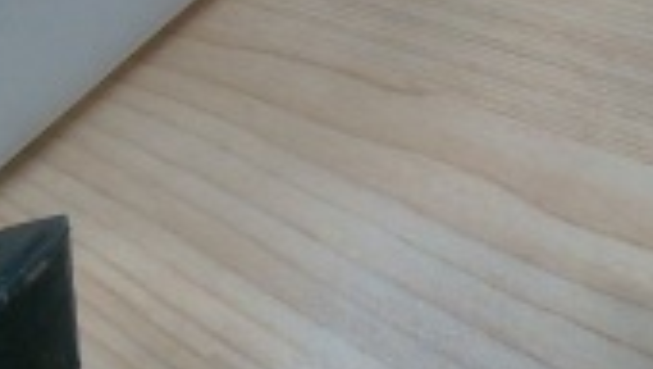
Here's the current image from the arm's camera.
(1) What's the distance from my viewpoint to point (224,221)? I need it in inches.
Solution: Somewhere near 6.4 inches.
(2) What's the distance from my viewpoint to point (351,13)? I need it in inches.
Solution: Somewhere near 8.0 inches.
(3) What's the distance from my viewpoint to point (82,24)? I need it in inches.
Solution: Somewhere near 7.0 inches.
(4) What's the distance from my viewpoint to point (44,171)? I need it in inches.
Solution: Somewhere near 7.1 inches.
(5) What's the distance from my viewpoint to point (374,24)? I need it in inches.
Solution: Somewhere near 7.8 inches.
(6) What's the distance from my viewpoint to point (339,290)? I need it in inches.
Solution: Somewhere near 5.8 inches.
